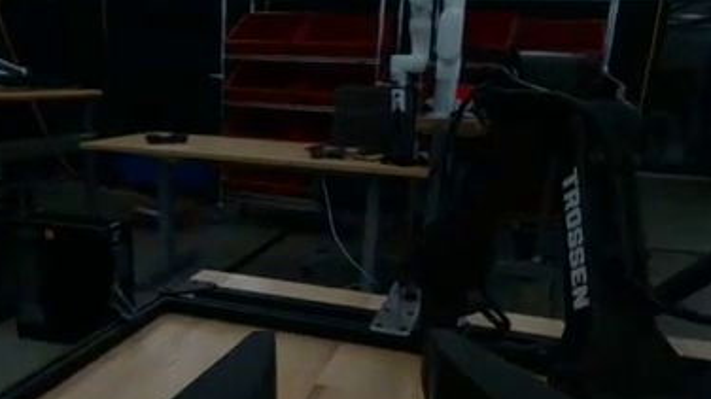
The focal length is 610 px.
How far away does pixel (316, 29) sit from the point where this was shot? Roughly is fine. Answer: around 3.8 m
From this vantage point, how far off is pixel (8, 34)? Roughly is fine. Answer: around 4.4 m
Of pixel (439, 61) and pixel (188, 224), which lies nearer to the camera? Answer: pixel (439, 61)
What's the distance from my viewpoint to pixel (76, 191)? Roughly is fine. Answer: around 3.6 m
I'm wondering how far pixel (8, 34) is from pixel (188, 224). Roughly is fine. Answer: around 2.0 m
In the actual world, pixel (439, 61) is how far from pixel (320, 36)? Roughly is fine. Answer: around 1.5 m
